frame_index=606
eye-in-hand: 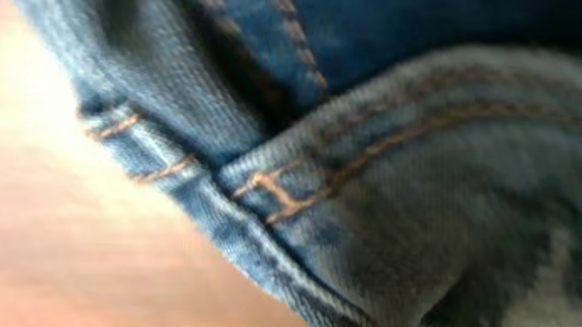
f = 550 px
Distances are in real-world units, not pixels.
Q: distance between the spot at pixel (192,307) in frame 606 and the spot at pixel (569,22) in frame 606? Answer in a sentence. Measured point to point, the spot at pixel (192,307) in frame 606 and the spot at pixel (569,22) in frame 606 are 3 inches apart.
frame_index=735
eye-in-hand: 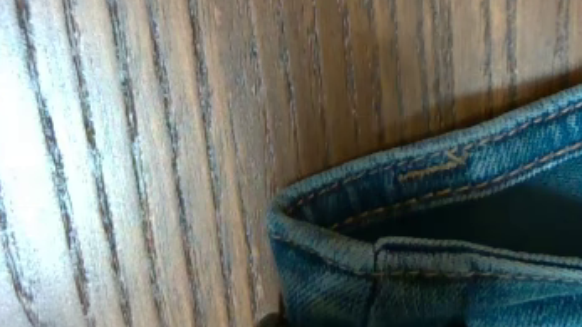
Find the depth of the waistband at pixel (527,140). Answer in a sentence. The z-distance from the camera to the waistband at pixel (527,140) is 3 inches.
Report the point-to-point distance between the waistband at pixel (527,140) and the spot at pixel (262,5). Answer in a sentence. As the crow flies, the waistband at pixel (527,140) to the spot at pixel (262,5) is 2 inches.
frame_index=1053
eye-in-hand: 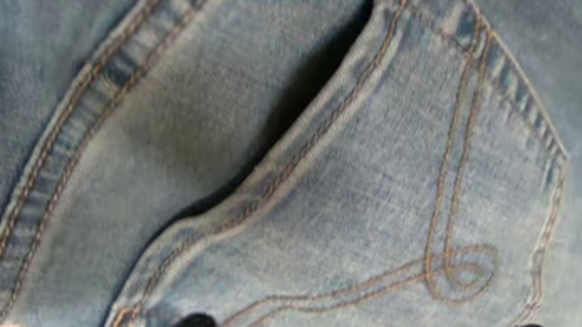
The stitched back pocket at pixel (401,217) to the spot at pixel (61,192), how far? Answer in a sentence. A string stretched from the stitched back pocket at pixel (401,217) to the spot at pixel (61,192) would measure 5 inches.
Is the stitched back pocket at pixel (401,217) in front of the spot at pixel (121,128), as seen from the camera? no
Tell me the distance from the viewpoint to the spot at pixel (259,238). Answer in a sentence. The depth of the spot at pixel (259,238) is 9 inches.
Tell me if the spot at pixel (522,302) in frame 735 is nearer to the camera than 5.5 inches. yes
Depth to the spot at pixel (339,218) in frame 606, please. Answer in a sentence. The camera is separated from the spot at pixel (339,218) in frame 606 by 3 inches.
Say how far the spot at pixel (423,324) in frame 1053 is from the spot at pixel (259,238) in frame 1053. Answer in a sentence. As the crow flies, the spot at pixel (423,324) in frame 1053 to the spot at pixel (259,238) in frame 1053 is 4 inches.
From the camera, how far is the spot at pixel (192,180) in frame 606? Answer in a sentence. Relative to the camera, the spot at pixel (192,180) in frame 606 sits at a depth of 3 inches.
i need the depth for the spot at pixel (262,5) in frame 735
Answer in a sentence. The z-distance from the camera to the spot at pixel (262,5) in frame 735 is 3 inches.
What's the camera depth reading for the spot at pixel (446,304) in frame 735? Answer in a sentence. Relative to the camera, the spot at pixel (446,304) in frame 735 sits at a depth of 3 inches.
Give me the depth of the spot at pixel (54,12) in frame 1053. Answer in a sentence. The range from the camera to the spot at pixel (54,12) in frame 1053 is 7 inches.
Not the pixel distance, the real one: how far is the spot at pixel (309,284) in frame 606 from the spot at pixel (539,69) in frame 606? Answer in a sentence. In the real scene, the spot at pixel (309,284) in frame 606 and the spot at pixel (539,69) in frame 606 are separated by 2 inches, point to point.
